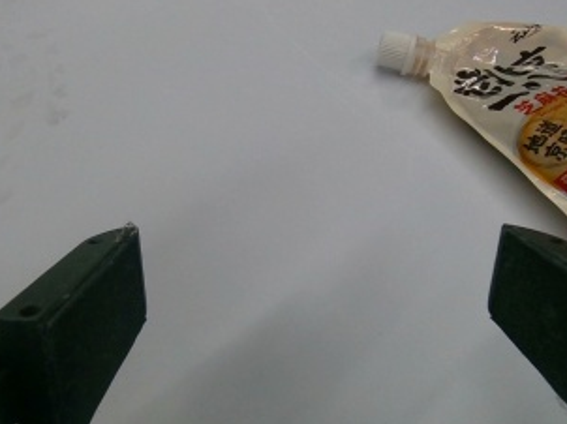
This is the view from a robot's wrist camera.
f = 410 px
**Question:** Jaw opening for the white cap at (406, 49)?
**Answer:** 2.6 cm

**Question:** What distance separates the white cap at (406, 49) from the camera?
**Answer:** Roughly 20.6 cm.

